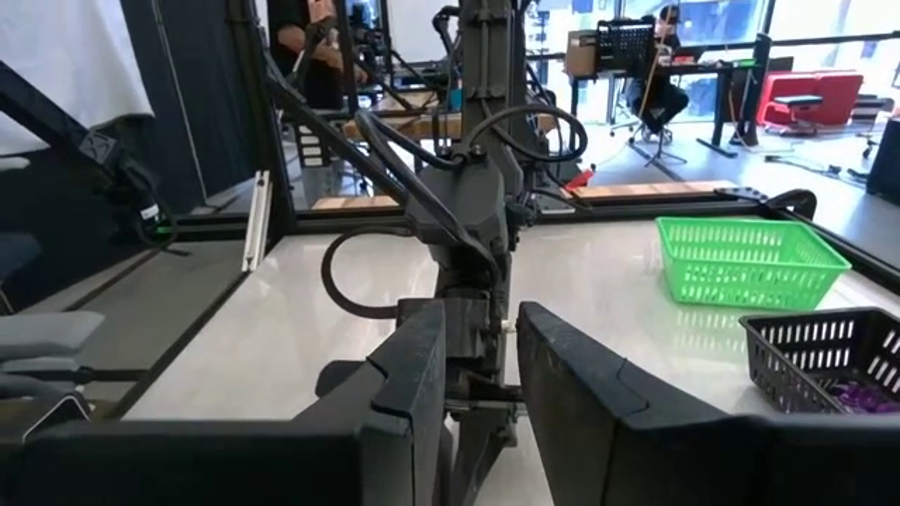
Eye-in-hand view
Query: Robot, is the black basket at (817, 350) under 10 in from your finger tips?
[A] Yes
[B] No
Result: B
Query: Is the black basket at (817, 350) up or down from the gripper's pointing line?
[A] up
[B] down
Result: B
